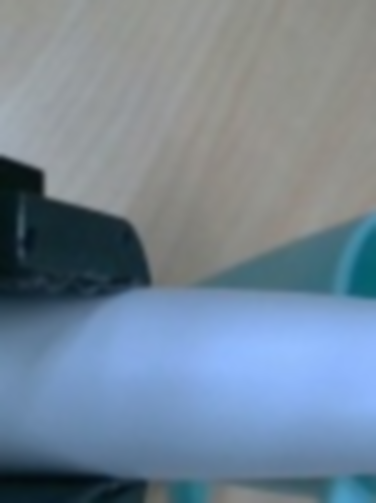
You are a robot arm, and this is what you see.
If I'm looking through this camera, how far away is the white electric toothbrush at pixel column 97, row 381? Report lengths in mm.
89 mm.
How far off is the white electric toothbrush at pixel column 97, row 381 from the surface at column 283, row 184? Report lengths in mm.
274 mm.
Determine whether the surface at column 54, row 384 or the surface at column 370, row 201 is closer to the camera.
The surface at column 54, row 384.
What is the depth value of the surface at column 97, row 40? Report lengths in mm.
300 mm.
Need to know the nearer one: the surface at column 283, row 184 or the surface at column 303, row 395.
The surface at column 303, row 395.
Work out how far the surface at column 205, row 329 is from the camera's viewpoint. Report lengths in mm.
93 mm.
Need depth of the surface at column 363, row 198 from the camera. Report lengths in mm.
394 mm.
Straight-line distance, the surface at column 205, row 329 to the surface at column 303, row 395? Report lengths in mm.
14 mm.
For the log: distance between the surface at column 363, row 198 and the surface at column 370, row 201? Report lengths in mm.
6 mm.
